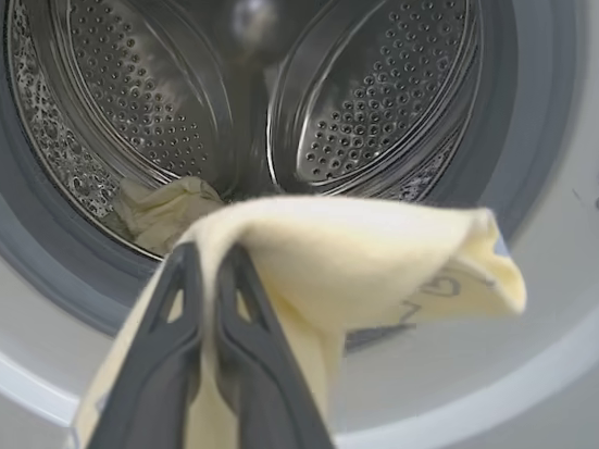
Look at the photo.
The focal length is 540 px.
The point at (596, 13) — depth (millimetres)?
roughly 242 mm
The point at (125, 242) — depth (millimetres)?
roughly 393 mm
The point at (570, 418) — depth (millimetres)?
roughly 350 mm
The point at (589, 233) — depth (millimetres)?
roughly 301 mm
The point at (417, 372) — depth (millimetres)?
roughly 355 mm
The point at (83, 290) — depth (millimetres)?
roughly 323 mm
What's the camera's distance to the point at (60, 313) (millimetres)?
roughly 331 mm
